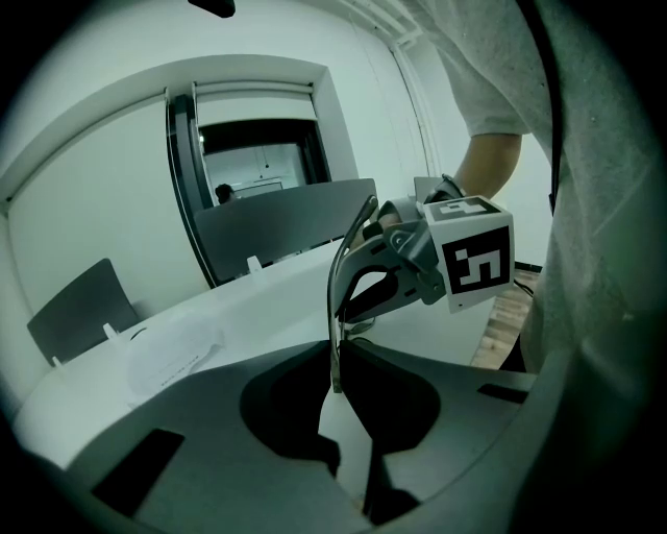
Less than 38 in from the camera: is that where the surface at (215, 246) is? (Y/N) Y
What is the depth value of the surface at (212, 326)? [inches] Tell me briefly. From where the picture was taken, the surface at (212, 326) is about 10.3 in away.
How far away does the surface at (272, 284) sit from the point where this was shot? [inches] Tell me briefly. The surface at (272, 284) sits 15.7 in from the camera.
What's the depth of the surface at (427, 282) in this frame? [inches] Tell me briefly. From the viewpoint of this photo, the surface at (427, 282) is 5.9 in away.
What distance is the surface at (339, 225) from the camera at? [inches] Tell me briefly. Measured from the camera, the surface at (339, 225) is 27.2 in away.
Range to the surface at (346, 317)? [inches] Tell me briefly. From where the picture was taken, the surface at (346, 317) is about 7.8 in away.
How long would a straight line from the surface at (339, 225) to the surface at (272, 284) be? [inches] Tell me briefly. The distance separating the surface at (339, 225) and the surface at (272, 284) is roughly 16.3 in.
